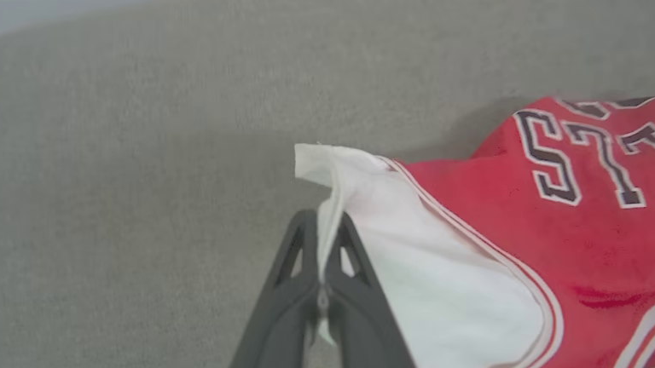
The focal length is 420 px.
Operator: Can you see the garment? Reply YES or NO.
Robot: YES
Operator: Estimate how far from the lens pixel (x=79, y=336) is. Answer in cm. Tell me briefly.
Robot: Somewhere near 25.1 centimeters.
